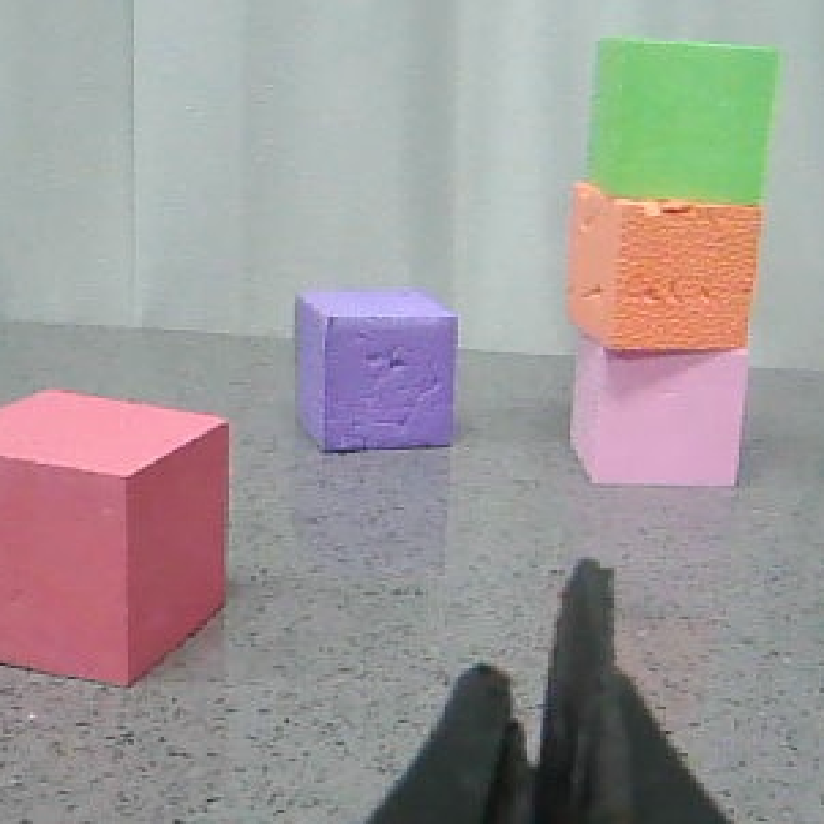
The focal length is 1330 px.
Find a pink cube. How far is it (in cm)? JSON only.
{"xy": [658, 413], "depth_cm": 55.3}
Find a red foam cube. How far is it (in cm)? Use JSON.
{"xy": [75, 536], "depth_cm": 35.3}
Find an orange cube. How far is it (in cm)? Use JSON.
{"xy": [664, 268], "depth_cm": 52.8}
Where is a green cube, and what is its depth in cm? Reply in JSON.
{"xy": [686, 118], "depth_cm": 51.8}
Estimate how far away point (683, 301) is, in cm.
53.5
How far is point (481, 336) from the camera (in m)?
0.793
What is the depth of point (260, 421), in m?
0.616
